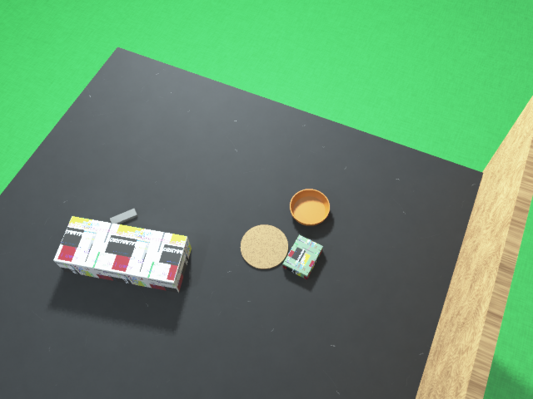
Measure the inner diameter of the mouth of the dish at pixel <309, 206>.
roughly 0.08 m
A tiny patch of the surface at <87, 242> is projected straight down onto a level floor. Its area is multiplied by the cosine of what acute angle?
roughly 0 deg
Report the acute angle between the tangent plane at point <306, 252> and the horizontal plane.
roughly 0 deg
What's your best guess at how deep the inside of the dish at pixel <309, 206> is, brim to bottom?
roughly 0.02 m
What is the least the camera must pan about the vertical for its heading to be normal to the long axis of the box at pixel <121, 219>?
roughly 26 deg
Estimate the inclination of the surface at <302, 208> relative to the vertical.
roughly 90 deg
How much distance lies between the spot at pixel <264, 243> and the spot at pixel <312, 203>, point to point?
roughly 0.14 m
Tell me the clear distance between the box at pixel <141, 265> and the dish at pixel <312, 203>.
roughly 0.22 m
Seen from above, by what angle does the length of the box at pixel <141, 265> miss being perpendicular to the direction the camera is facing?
roughly 11 deg
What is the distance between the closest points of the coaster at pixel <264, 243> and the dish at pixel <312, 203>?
roughly 0.04 m
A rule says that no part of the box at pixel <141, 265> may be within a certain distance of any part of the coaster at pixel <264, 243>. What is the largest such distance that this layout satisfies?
roughly 0.10 m
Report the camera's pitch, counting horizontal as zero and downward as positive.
roughly 61 deg
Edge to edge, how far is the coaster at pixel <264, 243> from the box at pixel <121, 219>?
roughly 0.23 m
